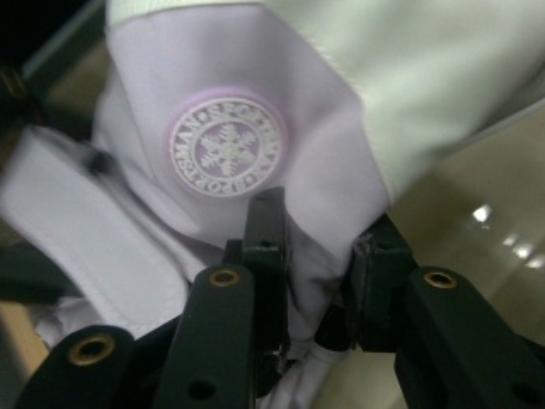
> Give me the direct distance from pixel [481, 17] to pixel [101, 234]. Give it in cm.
9.4 centimetres
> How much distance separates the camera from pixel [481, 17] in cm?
7.0 centimetres
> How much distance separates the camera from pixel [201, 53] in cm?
7.7 centimetres
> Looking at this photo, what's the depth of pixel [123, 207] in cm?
9.0 centimetres
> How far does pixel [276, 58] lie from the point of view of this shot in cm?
7.6 centimetres
